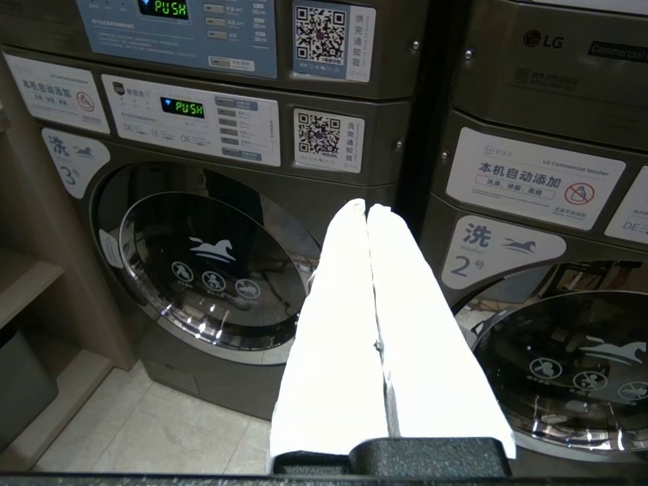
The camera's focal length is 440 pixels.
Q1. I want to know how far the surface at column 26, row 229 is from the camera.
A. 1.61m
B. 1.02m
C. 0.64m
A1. B

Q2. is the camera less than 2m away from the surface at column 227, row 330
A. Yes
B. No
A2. A

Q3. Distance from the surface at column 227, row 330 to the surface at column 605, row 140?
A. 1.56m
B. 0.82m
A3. B

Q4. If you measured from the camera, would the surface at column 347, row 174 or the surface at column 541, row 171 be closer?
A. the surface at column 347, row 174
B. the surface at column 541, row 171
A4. B

